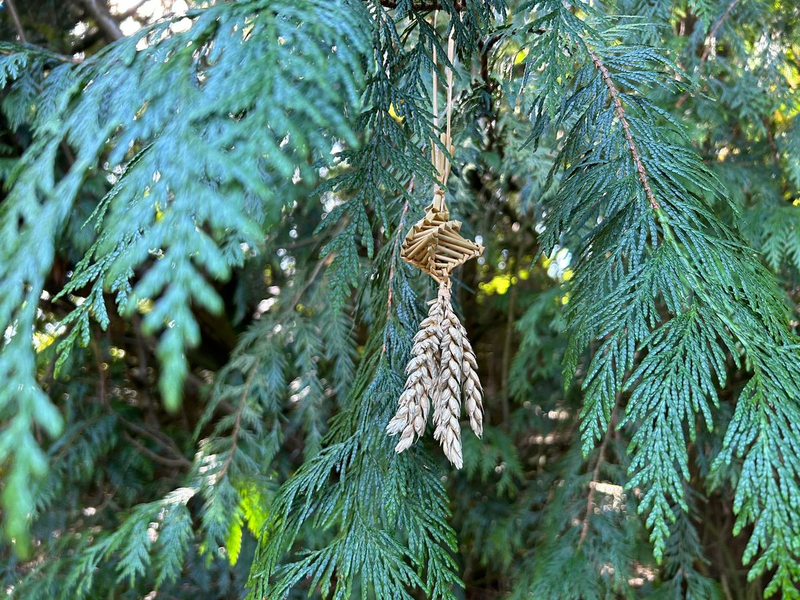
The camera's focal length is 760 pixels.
Longest side of the wheat ear @ (449,385) — how long? Answer in inches.
3.3
